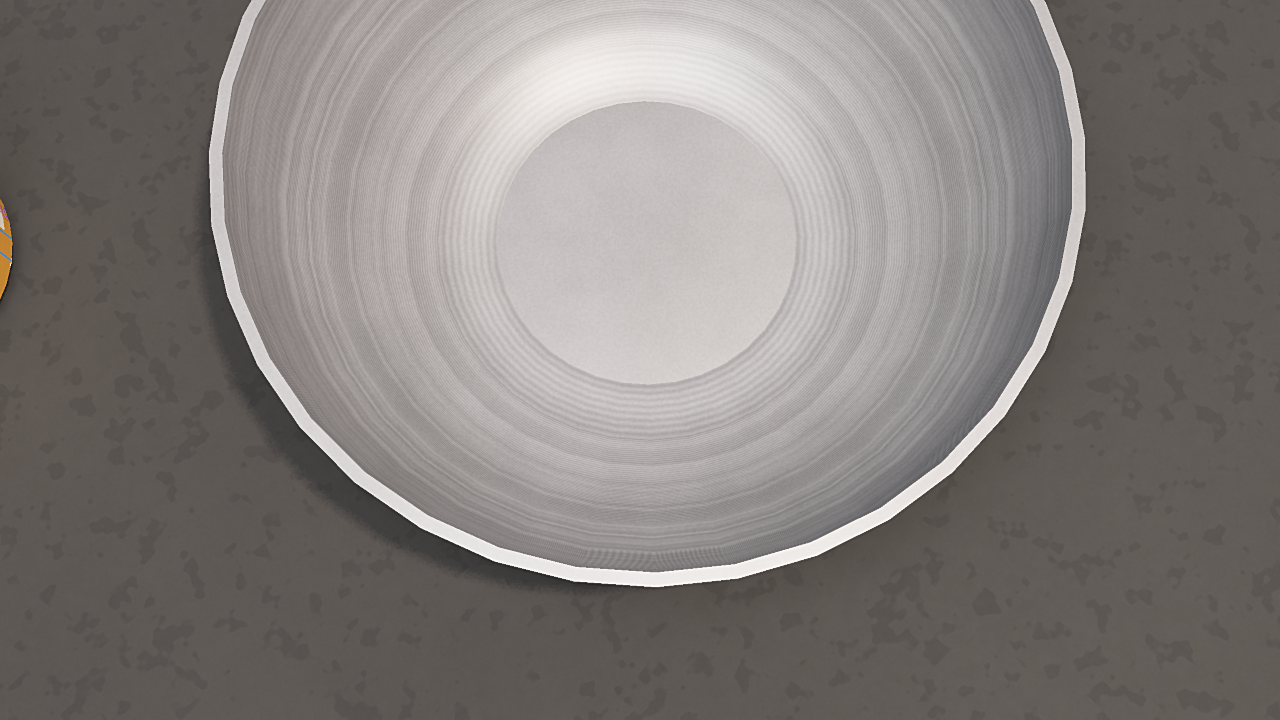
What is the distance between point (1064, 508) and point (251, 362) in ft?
0.710

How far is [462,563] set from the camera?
37.6cm

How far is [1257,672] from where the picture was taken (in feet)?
1.211

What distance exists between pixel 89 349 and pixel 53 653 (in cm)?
7.9

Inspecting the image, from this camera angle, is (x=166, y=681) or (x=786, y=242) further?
(x=786, y=242)

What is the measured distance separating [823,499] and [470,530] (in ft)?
0.272

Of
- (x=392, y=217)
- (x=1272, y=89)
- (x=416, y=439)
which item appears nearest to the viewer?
(x=416, y=439)

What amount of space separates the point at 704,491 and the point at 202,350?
0.459 ft

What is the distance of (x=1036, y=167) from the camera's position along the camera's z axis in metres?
0.348

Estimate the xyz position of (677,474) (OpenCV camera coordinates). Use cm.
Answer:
(0.9, 2.9, 36.6)

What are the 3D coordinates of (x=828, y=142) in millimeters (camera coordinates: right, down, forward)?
(51, -59, 396)

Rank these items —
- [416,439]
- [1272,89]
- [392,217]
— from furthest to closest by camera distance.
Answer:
[1272,89], [392,217], [416,439]

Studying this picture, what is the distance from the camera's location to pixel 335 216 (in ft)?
1.217

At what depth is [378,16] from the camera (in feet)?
1.232

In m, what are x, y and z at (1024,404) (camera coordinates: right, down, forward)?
(0.101, 0.012, 0.386)

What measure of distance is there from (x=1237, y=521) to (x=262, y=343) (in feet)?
0.813

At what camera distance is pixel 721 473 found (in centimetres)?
36.5

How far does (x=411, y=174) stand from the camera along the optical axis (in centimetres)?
38.8

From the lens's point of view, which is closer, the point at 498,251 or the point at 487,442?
the point at 487,442

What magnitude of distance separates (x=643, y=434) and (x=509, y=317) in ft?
0.157

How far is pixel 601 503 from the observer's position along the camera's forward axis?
0.357 meters

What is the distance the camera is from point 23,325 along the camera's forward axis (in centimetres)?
39.2

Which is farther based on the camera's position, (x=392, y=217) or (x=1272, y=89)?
(x=1272, y=89)
